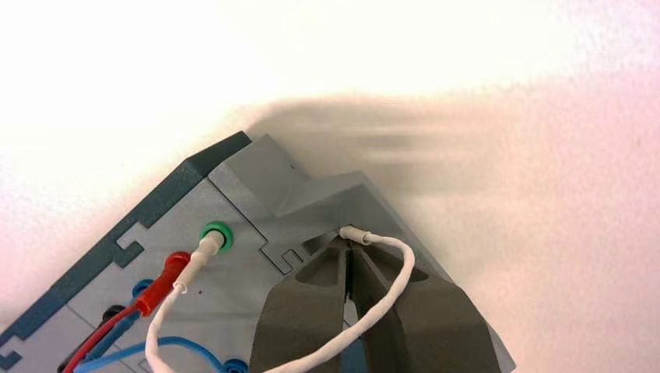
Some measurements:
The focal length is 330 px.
From the viewpoint of this photo, the point at x=609, y=47 is 17 cm away.
A string stretched from the point at x=373, y=278 to the point at x=523, y=30 would measure 16 cm.
The point at x=445, y=349 appears at a camera distance of 7 cm.
The direct distance between the point at x=445, y=349 and the point at x=408, y=318 works out to 1 cm.
The z-distance from the camera to the point at x=523, y=30 is 17 cm.
